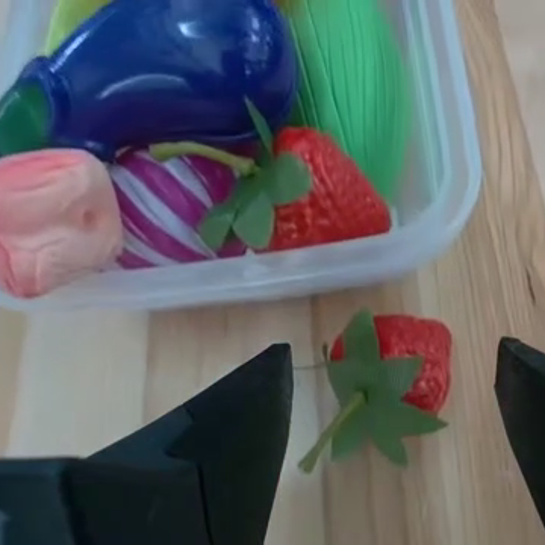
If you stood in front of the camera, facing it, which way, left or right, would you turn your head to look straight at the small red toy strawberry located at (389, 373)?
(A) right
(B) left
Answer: B
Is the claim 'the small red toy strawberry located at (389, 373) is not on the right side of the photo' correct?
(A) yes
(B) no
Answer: B
